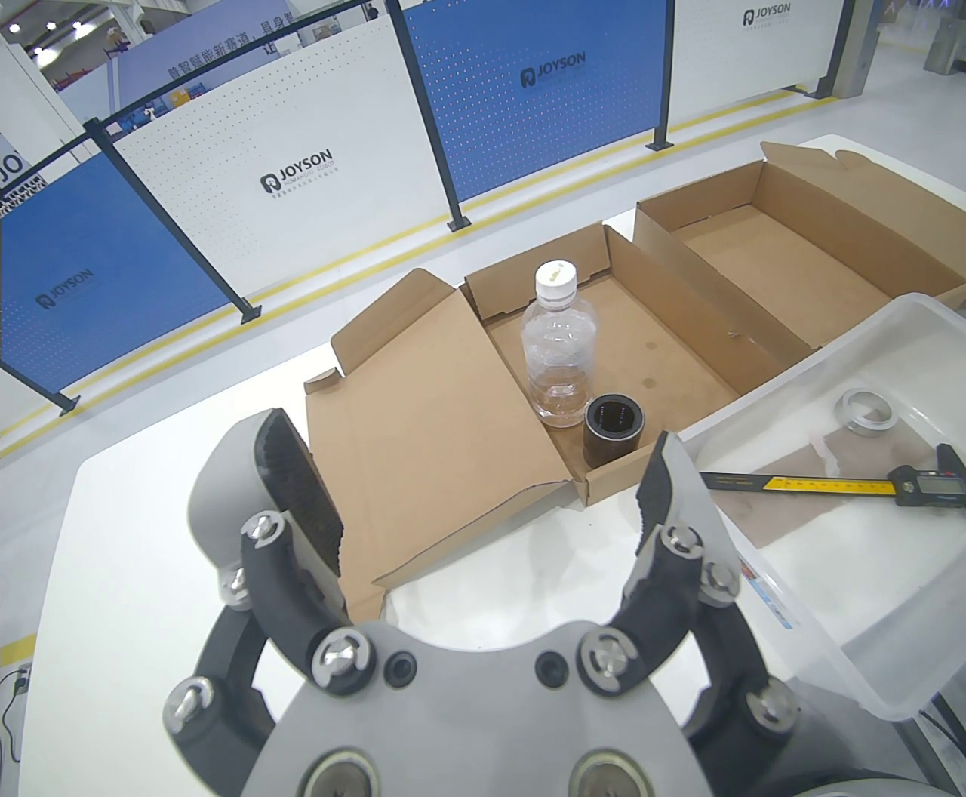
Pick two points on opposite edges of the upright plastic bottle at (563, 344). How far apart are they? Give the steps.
Physical span ≈ 6.2 cm
Opposite edges: (522, 344), (595, 344)
Span in the image = 595 - 522 = 73 px
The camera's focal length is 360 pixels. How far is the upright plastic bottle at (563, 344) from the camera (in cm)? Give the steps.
Depth = focal length * physical span / span in the image = 360 * 6.2 / 73 = 30.6 cm
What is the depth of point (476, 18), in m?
1.609
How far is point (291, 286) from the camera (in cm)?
231.1
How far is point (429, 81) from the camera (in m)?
1.752
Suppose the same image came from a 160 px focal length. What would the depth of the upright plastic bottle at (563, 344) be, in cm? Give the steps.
Depth = focal length * physical span / span in the image = 160 * 6.2 / 73 = 13.6 cm
